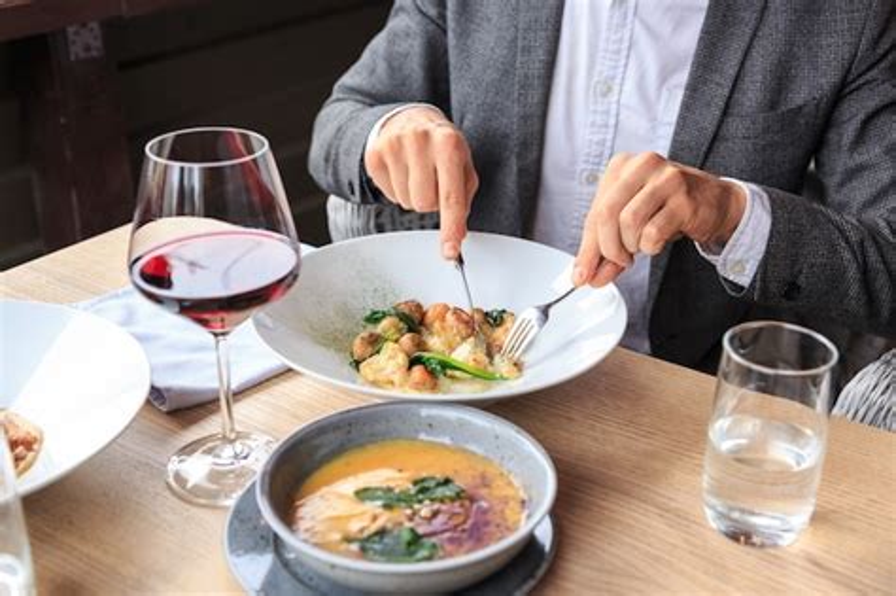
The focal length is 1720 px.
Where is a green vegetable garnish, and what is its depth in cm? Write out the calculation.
Position in the image: (413, 492)
Opposite edges: (356, 496), (464, 490)
Size in the image = sqrt((464 - 356)^2 + (496 - 490)^2) = 108 px
Actual size: about 6.4 cm
Depth = focal length * actual size / size in the image = 1720 * 6.4 / 108 = 101.9 cm
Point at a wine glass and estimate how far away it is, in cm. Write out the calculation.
Position in the image: (212, 271)
Opposite edges: (208, 131), (220, 502)
Size in the image = sqrt((220 - 208)^2 + (502 - 131)^2) = 371 px
Actual size: about 22.3 cm
Depth = focal length * actual size / size in the image = 1720 * 22.3 / 371 = 103.4 cm
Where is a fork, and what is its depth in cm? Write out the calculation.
Position in the image: (528, 328)
Opposite edges: (503, 356), (569, 288)
Size in the image = sqrt((569 - 503)^2 + (356 - 288)^2) = 95 px
Actual size: about 6.8 cm
Depth = focal length * actual size / size in the image = 1720 * 6.8 / 95 = 123.1 cm
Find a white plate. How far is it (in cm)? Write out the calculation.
Position in the image: (435, 280)
Opposite edges: (258, 315), (624, 311)
Size in the image = sqrt((624 - 258)^2 + (315 - 311)^2) = 366 px
Actual size: about 27.3 cm
Depth = focal length * actual size / size in the image = 1720 * 27.3 / 366 = 128.3 cm
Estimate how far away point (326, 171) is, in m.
1.529
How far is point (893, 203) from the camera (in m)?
1.411
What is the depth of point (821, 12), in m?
1.447
